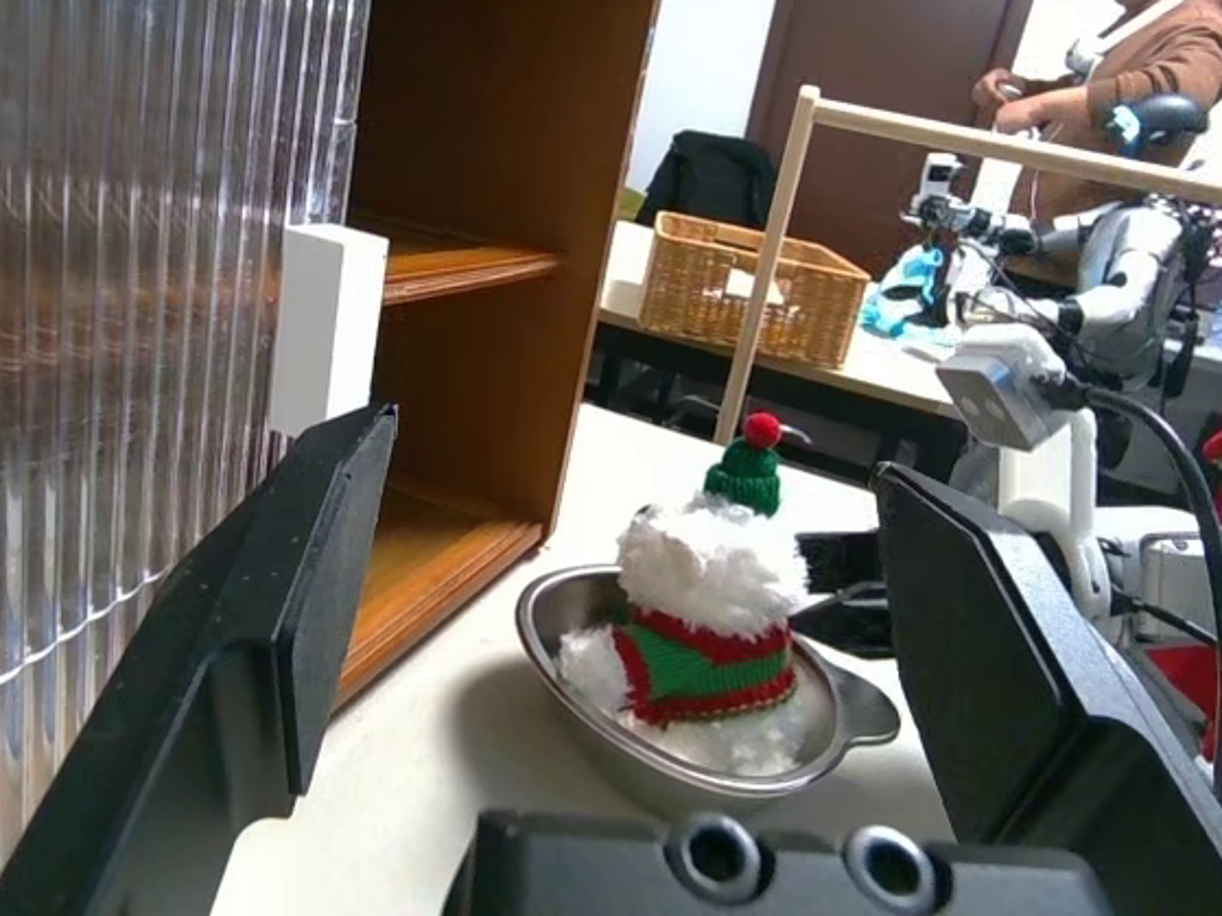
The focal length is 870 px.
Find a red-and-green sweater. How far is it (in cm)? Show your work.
Position in the image: (687, 674)
Opposite edges: (625, 670), (790, 652)
Span in pixels = sqrt((790 - 625)**2 + (670 - 652)**2) = 166 px
Real span ~ 6.6 cm
Depth = focal length * real span / span in pixels = 870 * 6.6 / 166 = 34.6 cm
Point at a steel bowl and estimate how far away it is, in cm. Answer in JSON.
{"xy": [580, 597], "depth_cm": 39.4}
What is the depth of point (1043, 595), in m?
0.079
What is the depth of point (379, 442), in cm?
10.2
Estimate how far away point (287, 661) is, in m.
0.070
